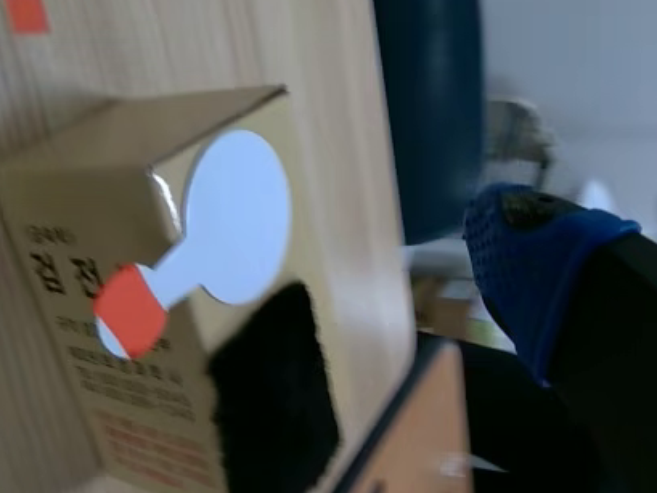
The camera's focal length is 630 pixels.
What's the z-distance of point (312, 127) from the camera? I'd say 0.496 metres.
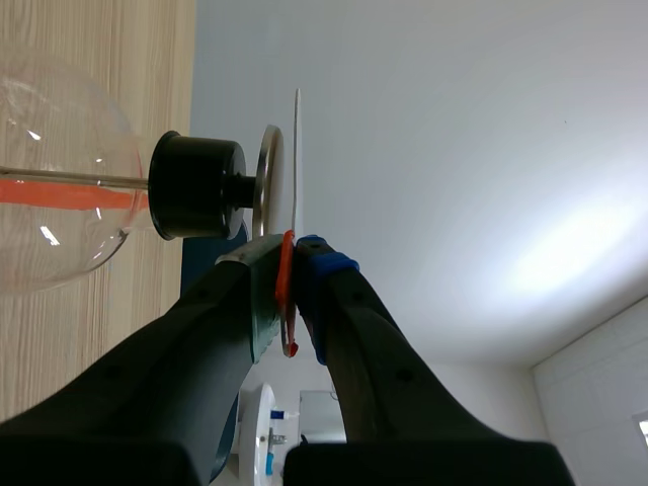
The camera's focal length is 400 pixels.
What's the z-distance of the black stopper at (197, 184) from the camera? I'd say 0.131 metres.
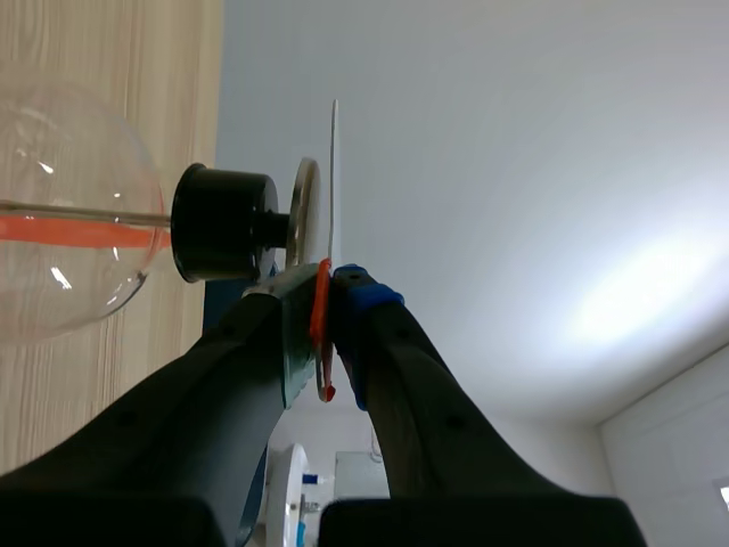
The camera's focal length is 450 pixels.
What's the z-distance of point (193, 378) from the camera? I'd say 0.071 metres.
